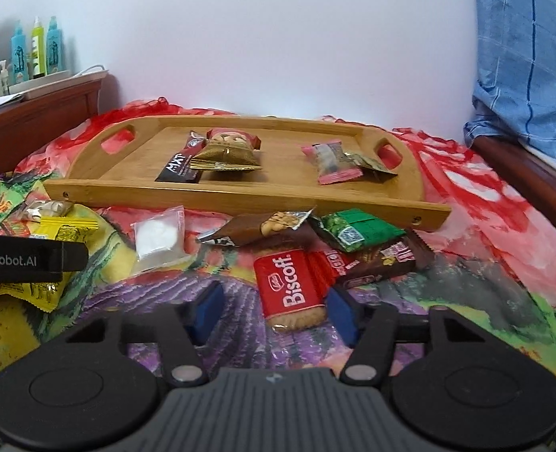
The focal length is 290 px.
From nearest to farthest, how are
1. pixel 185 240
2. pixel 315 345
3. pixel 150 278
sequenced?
pixel 315 345 < pixel 150 278 < pixel 185 240

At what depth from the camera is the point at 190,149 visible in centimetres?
30.8

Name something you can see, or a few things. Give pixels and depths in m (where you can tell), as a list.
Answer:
- brown bar (263, 227): 0.183 m
- bamboo tray (127, 177)
- red Biscoff pack (289, 285): 0.178 m
- green pack (359, 229): 0.189 m
- wooden rail (539, 177)
- blue cloth (539, 61)

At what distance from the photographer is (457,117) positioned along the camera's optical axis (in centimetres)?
61.6

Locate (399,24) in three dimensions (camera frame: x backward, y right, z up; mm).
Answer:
(-527, 280, 457)

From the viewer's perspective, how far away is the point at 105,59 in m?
0.635

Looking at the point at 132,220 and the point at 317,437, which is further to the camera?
the point at 132,220

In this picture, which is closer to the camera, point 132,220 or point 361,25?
point 132,220

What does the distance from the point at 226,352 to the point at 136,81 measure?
774 mm

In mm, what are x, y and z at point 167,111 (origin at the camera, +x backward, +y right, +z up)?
(-673, -277, 284)

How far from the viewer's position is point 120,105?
27.87 inches

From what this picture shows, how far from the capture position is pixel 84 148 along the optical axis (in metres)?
0.275

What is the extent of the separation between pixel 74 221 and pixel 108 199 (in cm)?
4.2

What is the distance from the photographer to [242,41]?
1.964ft

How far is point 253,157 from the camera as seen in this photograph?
27.4 cm

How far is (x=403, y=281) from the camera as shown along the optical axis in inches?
7.60

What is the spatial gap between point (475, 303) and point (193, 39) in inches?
29.49

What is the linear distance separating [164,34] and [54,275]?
718 mm
